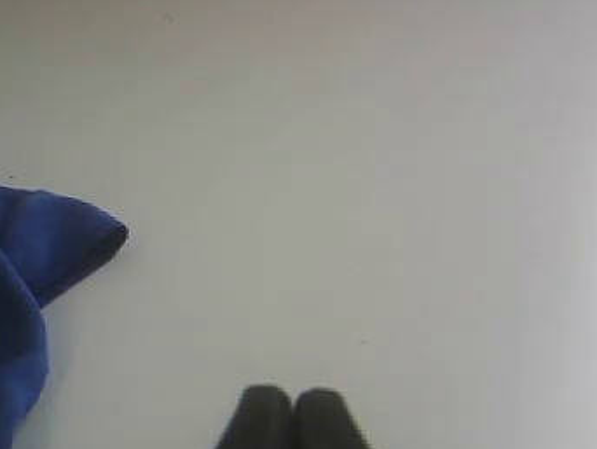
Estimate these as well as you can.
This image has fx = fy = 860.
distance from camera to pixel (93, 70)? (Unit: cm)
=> 55.0 cm.
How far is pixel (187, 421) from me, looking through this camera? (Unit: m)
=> Close to 0.315 m.
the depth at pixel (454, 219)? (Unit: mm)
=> The depth is 418 mm.
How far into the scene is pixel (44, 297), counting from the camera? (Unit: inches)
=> It's roughly 14.5 in from the lens.
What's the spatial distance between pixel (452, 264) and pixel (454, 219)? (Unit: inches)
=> Close to 1.4 in.
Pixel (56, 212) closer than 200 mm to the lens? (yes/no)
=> no
